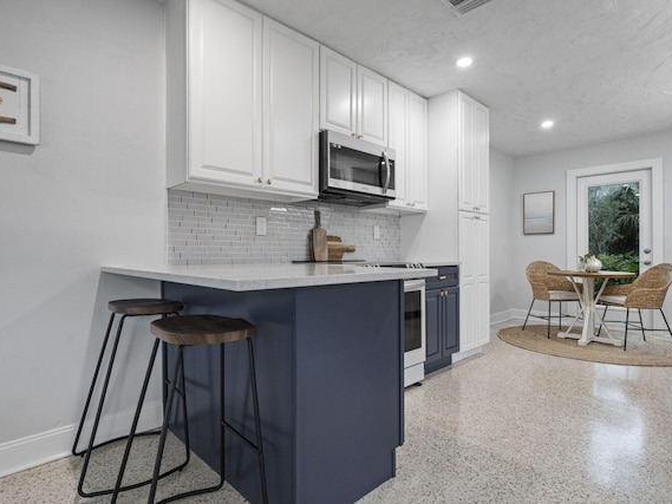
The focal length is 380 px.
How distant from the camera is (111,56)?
209 centimetres

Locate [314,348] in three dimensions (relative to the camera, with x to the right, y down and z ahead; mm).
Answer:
(-77, 347, 1358)

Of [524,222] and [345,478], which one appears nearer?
[345,478]

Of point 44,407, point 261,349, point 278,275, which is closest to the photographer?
point 278,275

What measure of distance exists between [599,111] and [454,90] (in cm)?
174

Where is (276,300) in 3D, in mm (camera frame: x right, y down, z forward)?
(-213, 174, 1358)

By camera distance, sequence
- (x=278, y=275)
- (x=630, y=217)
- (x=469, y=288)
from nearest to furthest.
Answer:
(x=278, y=275) < (x=469, y=288) < (x=630, y=217)

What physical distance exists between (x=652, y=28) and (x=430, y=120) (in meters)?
1.66

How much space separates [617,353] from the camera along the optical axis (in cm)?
386

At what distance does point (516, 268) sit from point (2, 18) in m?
6.19

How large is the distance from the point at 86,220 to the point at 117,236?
0.56 feet

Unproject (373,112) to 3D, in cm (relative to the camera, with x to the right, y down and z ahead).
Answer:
(31, -116, 316)

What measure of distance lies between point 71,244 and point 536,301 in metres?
5.78

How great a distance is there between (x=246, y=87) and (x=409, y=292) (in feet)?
5.94

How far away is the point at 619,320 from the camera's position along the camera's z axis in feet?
16.6

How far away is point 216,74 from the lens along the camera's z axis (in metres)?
2.17

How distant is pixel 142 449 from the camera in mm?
1975

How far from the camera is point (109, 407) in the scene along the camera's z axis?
208 cm

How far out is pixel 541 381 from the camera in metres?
3.07

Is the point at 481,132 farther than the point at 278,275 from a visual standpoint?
Yes

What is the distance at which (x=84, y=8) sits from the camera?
200cm

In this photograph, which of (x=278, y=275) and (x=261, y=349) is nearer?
(x=278, y=275)

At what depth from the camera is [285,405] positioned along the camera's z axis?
1336 mm
